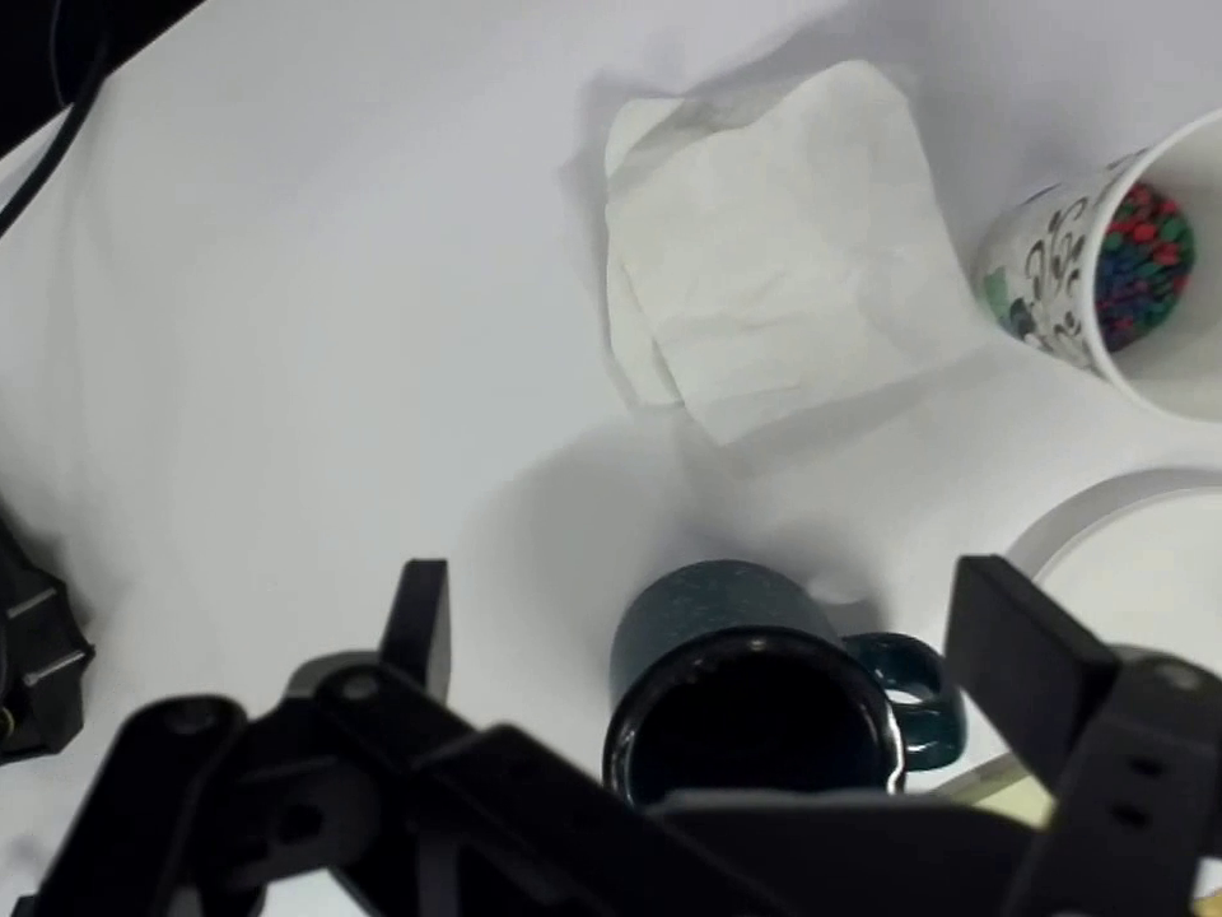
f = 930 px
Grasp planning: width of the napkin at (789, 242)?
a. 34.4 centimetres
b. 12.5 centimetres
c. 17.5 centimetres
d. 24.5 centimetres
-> b
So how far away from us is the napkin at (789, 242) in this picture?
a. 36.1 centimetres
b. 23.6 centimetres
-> a
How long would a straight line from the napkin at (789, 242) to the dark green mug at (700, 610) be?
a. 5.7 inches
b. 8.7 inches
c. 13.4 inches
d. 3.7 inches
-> a
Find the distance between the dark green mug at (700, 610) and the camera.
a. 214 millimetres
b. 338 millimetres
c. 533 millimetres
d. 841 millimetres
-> b
